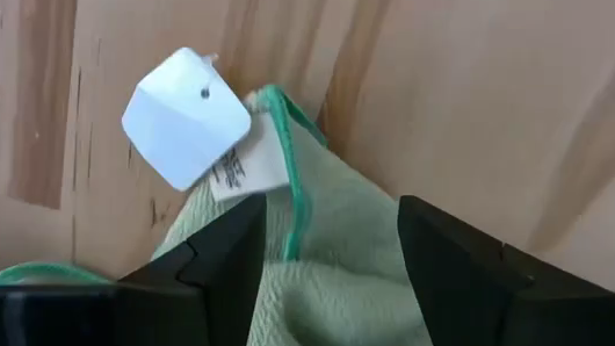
| axial distance tip to the white care tag at x=250, y=172 (centimetres) | 1.3 |
| the white care tag at x=250, y=172 side relative to gripper (left/right) | left |
